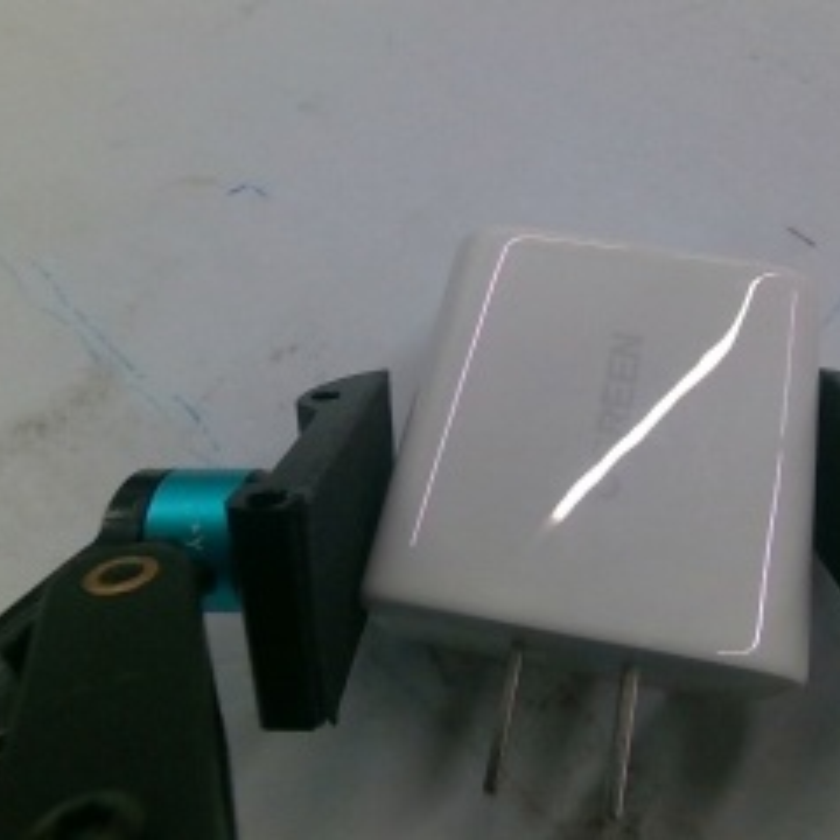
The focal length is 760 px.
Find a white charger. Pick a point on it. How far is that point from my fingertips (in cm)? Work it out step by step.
Where the fingertips would meet: at (604, 462), depth ≈ 11.2 cm
White charger: at (593, 537), depth ≈ 7.6 cm
Ahead = object depth − fingertip depth = 7.6 − 11.2 = -3.6 cm
Right of the fingertips ≈ -0.5 cm
Down from the fingertips ≈ 0.5 cm
Straight-line distance = √(ahead² + right² + down²) = √((-3.6)² + (-0.5)² + 0.5²) = 3.7 cm
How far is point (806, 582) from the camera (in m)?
0.08
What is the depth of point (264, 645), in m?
0.07
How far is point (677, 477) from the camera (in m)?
0.08
